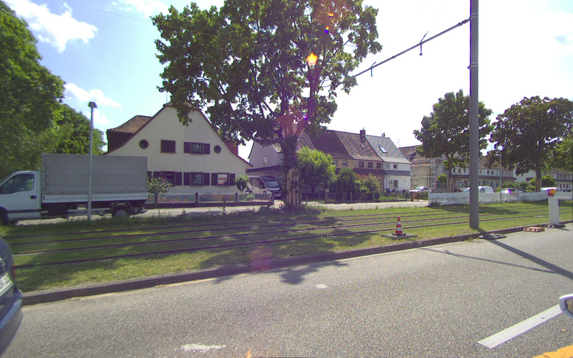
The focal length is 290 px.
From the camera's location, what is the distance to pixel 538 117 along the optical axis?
3429cm

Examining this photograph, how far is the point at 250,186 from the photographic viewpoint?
122 feet

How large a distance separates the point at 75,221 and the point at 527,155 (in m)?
41.6

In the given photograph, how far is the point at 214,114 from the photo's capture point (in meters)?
17.1

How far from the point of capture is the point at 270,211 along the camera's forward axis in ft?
49.6

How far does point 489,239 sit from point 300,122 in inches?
474

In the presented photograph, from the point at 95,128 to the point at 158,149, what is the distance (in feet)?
85.1

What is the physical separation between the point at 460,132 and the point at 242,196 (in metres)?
18.6

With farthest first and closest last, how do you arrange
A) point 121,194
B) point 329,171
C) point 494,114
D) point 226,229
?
point 494,114
point 329,171
point 121,194
point 226,229

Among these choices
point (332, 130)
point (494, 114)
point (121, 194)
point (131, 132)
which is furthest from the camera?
point (332, 130)

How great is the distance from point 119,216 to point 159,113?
1744 cm

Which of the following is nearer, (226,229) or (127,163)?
(226,229)

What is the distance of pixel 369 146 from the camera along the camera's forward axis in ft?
159

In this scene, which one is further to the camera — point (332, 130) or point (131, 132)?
point (332, 130)

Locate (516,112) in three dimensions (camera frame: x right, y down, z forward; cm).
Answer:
(2594, -752, 3341)

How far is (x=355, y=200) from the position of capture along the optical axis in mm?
29021

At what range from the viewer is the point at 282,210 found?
15.7 metres

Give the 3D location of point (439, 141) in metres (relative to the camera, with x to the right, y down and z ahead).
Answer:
(12.77, -3.21, 24.94)

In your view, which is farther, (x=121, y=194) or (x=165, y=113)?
(x=165, y=113)

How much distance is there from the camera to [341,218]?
13.4 meters

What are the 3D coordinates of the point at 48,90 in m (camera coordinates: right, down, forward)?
(-9.49, -3.43, 11.59)

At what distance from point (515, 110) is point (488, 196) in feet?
41.0

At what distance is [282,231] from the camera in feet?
32.3
